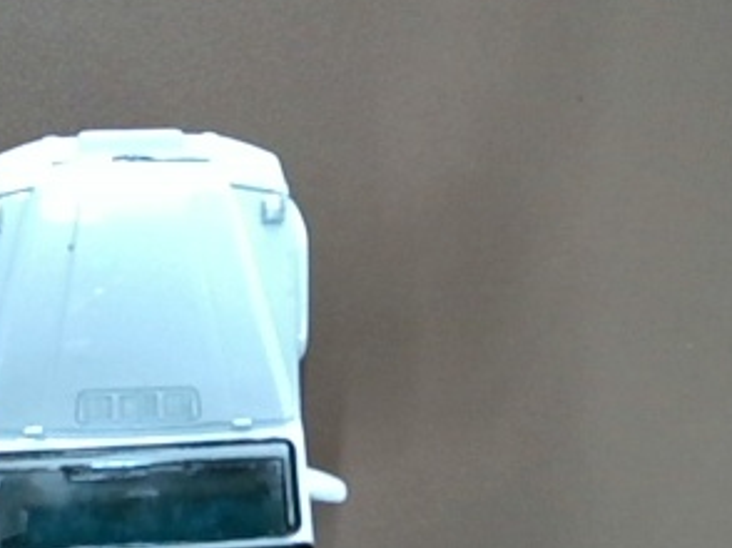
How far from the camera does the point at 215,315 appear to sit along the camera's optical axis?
13.2 cm

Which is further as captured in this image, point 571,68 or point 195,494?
point 571,68

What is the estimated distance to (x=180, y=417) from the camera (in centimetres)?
13.1

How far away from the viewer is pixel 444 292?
0.175m

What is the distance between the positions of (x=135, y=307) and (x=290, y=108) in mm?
50

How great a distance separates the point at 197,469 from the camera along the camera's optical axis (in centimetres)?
12.8

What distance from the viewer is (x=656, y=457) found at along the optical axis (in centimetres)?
19.3

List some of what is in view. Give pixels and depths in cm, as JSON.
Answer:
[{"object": "white jeep toy", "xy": [130, 352], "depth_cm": 12.9}]

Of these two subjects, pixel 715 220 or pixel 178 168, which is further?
pixel 715 220

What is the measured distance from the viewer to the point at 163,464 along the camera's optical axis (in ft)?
0.418

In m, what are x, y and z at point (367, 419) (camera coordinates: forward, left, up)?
(0.175, 0.000, -0.026)

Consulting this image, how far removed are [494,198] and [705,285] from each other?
1.77 inches

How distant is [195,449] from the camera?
0.129m

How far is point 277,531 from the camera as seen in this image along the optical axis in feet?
0.421

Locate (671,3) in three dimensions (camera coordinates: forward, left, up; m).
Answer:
(0.179, -0.053, 0.048)

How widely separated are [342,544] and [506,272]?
5.7cm

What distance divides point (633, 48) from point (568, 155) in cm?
2.2

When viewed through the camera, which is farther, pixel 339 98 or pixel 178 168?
pixel 339 98
